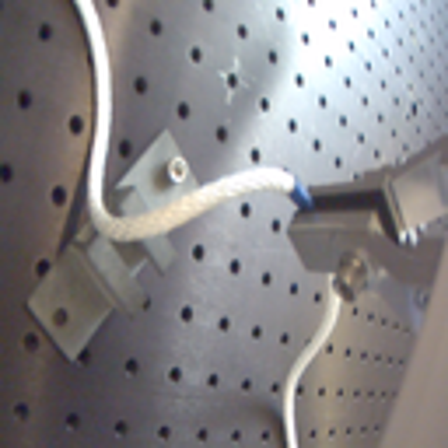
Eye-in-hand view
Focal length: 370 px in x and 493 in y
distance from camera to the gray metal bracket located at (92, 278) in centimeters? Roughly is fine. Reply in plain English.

In camera coordinates, the gray metal bracket located at (92, 278) has a depth of 15cm.

